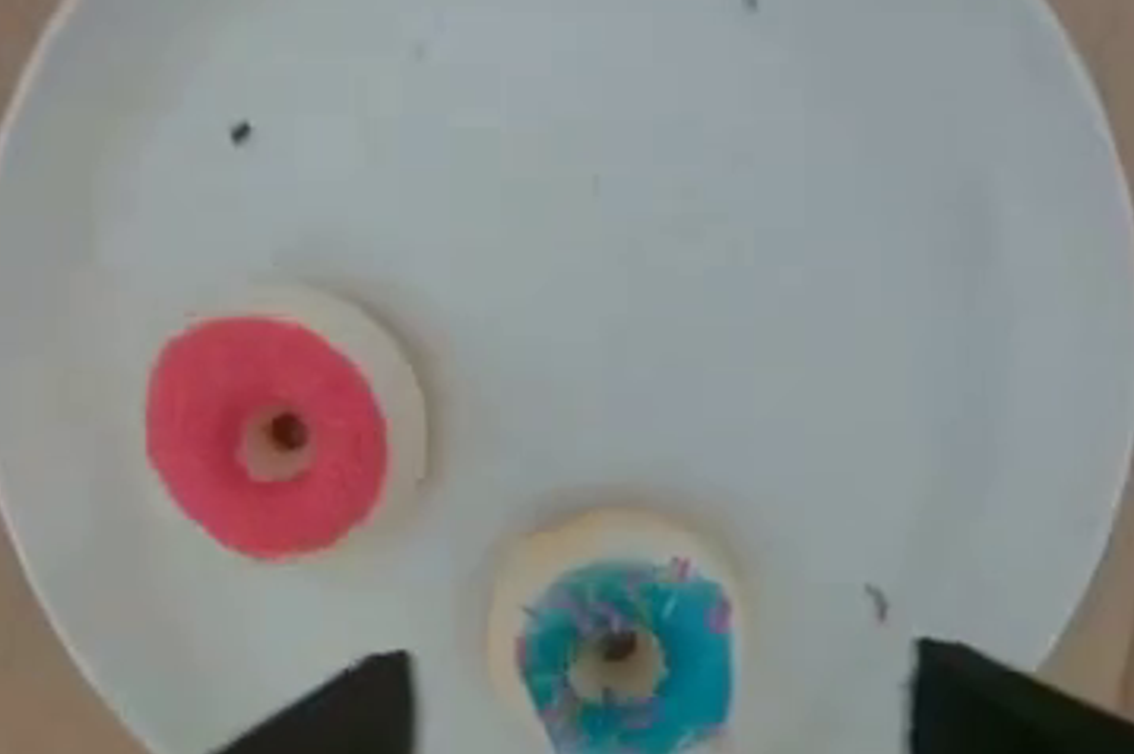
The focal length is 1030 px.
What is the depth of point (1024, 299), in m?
0.172
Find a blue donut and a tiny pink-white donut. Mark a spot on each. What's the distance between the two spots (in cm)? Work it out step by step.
Blue donut: at (619, 597), depth ≈ 18.2 cm
Tiny pink-white donut: at (286, 400), depth ≈ 17.1 cm
Offset across the image ≈ 6.6 cm
Depth offset = 18.2 - 17.1 = 1.1 cm
Distance = √(offset across the image² + depth offset²) = √(6.6² + 1.1²) = 6.7 cm
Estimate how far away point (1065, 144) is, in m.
0.158
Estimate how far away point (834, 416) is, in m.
0.186
